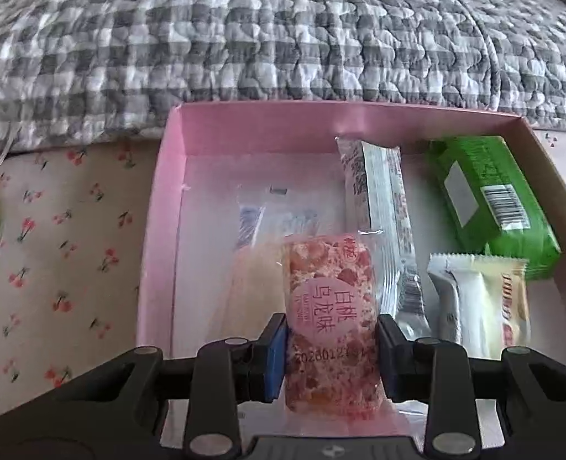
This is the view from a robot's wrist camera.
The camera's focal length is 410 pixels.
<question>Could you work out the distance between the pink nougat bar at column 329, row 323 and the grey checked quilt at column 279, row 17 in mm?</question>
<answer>230</answer>
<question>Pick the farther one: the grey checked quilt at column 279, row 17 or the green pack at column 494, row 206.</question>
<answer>grey checked quilt</answer>
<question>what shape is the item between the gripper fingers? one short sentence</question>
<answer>It's an oblong bar shape with rounded corners.</answer>
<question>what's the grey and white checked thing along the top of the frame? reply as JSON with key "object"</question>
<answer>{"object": "quilted fabric"}</answer>
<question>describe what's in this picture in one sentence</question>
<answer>A black gripper with blue fingertips holds a reddish wrapped packet over an open pink box with several other packets in it, on a cherry-patterned cloth beside a grey checked quilt.</answer>
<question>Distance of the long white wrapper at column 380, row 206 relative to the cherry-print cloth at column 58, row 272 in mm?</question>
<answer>197</answer>
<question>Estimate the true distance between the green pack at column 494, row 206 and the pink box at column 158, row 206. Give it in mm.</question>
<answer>181</answer>
